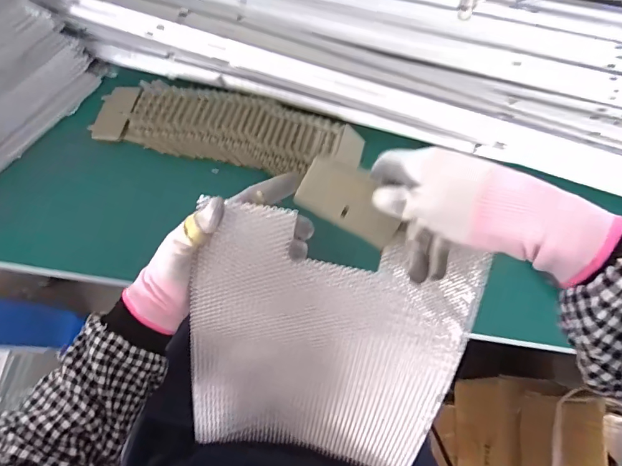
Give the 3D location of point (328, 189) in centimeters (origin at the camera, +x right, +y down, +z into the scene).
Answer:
(1.3, -3.7, 35.1)

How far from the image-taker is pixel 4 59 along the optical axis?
45.3cm

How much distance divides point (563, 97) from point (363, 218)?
344 millimetres

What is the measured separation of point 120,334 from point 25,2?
15.12 inches

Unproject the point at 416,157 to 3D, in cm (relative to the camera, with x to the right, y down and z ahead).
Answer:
(7.6, -5.5, 31.5)

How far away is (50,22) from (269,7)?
0.267 meters

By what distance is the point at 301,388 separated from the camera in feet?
1.584

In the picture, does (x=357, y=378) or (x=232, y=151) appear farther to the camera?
(x=232, y=151)

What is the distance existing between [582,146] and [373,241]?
336 millimetres

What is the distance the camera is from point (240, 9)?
51.4cm

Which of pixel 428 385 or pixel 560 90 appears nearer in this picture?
pixel 428 385

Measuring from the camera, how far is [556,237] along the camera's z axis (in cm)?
25.8

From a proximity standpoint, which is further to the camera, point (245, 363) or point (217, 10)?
point (217, 10)

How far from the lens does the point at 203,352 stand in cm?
44.0

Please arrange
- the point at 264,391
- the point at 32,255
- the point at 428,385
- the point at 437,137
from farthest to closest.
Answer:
the point at 32,255
the point at 437,137
the point at 264,391
the point at 428,385

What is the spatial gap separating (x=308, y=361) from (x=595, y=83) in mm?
463

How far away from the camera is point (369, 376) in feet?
1.486

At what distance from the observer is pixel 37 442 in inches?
13.55

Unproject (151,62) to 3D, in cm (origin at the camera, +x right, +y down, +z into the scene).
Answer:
(-22.9, -24.3, 57.4)

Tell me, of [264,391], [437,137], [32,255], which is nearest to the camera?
[264,391]

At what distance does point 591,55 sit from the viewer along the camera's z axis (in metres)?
0.508

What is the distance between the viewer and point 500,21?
502mm

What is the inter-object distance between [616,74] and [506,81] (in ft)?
0.383
